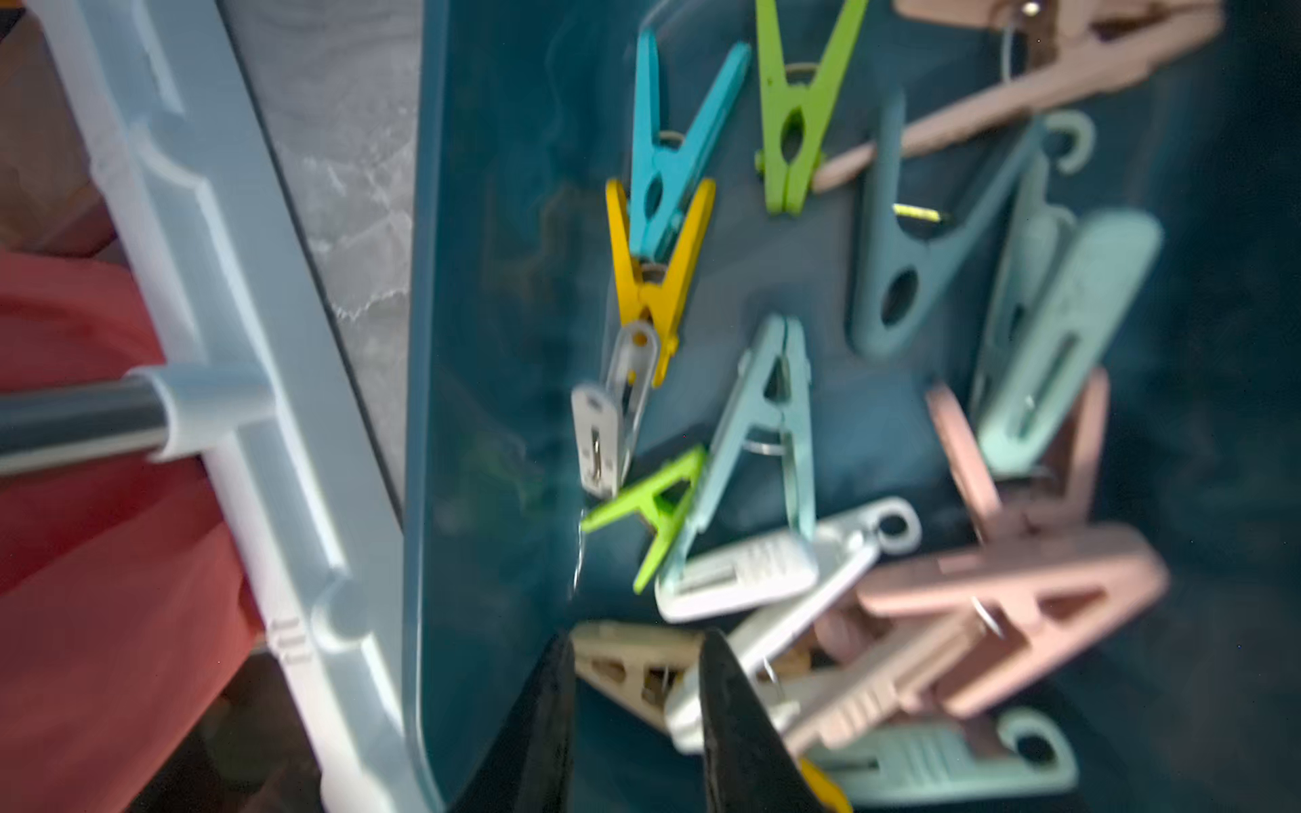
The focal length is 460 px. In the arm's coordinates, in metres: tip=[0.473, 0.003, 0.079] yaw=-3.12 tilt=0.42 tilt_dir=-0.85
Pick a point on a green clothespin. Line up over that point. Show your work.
Green clothespin: pixel (797, 108)
Where the gripper would land: (676, 567)
Gap right in the image ≈ 0.026 m
Gap up in the image ≈ 0.114 m
Image right, in the arm's axes = (cos(yaw), sin(yaw)) = (cos(-3.12), sin(-3.12)) = (-1.000, -0.022)
Image up, in the arm's axes = (-sin(yaw), cos(yaw)) = (0.022, -1.000)
Move = gap right · image right + gap up · image up = 0.026 · (-1.000, -0.022) + 0.114 · (0.022, -1.000) = (-0.023, -0.115) m
New position = tip + move = (0.473, 0.003) + (-0.023, -0.115) = (0.450, -0.112) m
Distance to move = √((-0.023)² + (-0.115)²) = 0.117 m
Lined up before the move (within 0.02 m)? 0.117 ≥ 0.02, so no
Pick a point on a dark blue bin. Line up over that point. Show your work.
Dark blue bin: pixel (1176, 706)
Where the gripper would land: (676, 567)
Gap right in the image ≈ 0.101 m
Gap up in the image ≈ -0.003 m
Image right, in the arm's axes = (cos(yaw), sin(yaw)) = (cos(-3.12), sin(-3.12)) = (-1.000, -0.022)
Image up, in the arm's axes = (-sin(yaw), cos(yaw)) = (0.022, -1.000)
Move = gap right · image right + gap up · image up = 0.101 · (-1.000, -0.022) + (-0.003) · (0.022, -1.000) = (-0.101, 0.001) m
New position = tip + move = (0.473, 0.003) + (-0.101, 0.001) = (0.372, 0.004) m
Distance to move = √((-0.101)² + 0.001²) = 0.101 m
Lined up before the move (within 0.02 m)? 0.101 ≥ 0.02, so no
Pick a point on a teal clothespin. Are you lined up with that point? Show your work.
Teal clothespin: pixel (666, 167)
Where the gripper would land: (676, 567)
Gap right in the image ≈ -0.007 m
Gap up in the image ≈ 0.103 m
Image right, in the arm's axes = (cos(yaw), sin(yaw)) = (cos(-3.12), sin(-3.12)) = (-1.000, -0.022)
Image up, in the arm's axes = (-sin(yaw), cos(yaw)) = (0.022, -1.000)
Move = gap right · image right + gap up · image up = -0.007 · (-1.000, -0.022) + 0.103 · (0.022, -1.000) = (0.009, -0.103) m
New position = tip + move = (0.473, 0.003) + (0.009, -0.103) = (0.482, -0.100) m
Distance to move = √(0.009² + (-0.103)²) = 0.103 m
Lined up (within 0.02 m)? 0.103 ≥ 0.02, so no
